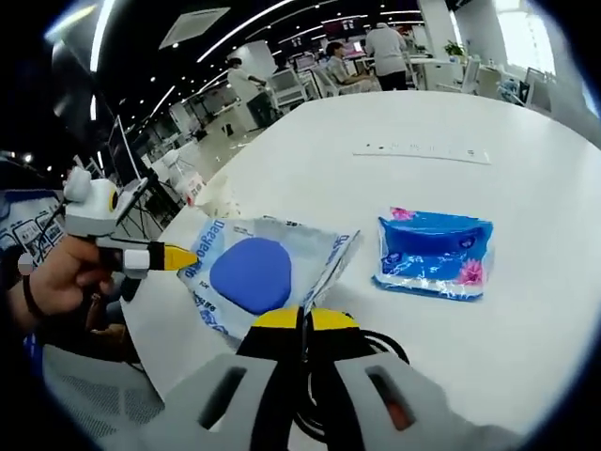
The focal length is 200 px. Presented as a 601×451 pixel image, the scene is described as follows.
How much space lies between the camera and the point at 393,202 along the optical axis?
0.258 metres

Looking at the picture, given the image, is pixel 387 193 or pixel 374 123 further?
pixel 374 123

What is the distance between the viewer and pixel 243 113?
3373 millimetres

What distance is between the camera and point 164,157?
0.915 feet

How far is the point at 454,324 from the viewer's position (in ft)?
0.417

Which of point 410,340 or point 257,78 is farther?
point 257,78

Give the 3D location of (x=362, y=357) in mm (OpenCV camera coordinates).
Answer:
(23, 52, 61)

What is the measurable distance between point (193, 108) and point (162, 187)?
537.4 centimetres

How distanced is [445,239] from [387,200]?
4.57 inches

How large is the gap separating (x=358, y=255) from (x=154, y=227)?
1.704 meters

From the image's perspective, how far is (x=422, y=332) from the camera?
13.8 centimetres

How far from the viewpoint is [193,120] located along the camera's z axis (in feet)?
14.609

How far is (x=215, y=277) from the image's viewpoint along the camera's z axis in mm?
183

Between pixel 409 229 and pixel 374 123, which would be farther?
pixel 374 123

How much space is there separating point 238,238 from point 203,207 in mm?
130

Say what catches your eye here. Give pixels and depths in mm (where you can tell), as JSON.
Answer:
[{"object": "blue tissue pack", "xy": [435, 254], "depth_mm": 173}, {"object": "wet-wipe pack", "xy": [254, 272], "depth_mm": 167}, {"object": "black cable coil", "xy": [371, 349]}]

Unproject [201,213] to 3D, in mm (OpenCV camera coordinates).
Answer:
(-248, -21, 439)

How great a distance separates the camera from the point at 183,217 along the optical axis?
0.469 metres
